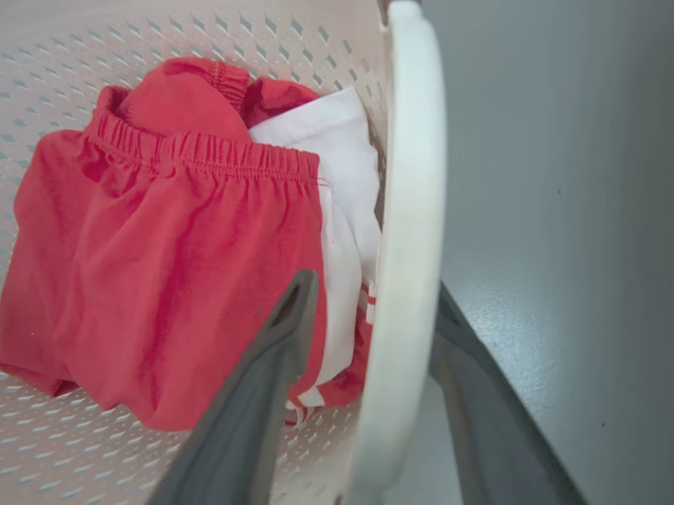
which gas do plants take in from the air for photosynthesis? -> carbon dioxide
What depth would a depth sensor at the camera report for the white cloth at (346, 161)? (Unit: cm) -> The depth is 16.2 centimetres.
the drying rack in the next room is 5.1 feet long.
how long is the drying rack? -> 5.1 feet
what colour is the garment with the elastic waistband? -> it's red.
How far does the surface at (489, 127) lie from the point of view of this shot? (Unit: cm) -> Looks like 21.1 centimetres.
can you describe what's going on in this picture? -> a gripper is reaching over the rim of a laundry basket with some clothes inside. the clothes include a garment with a gathered elastic waistband. a smooth, plain surface fills the area to the right of the basket.
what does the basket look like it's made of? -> it looks like it's made of plastic.
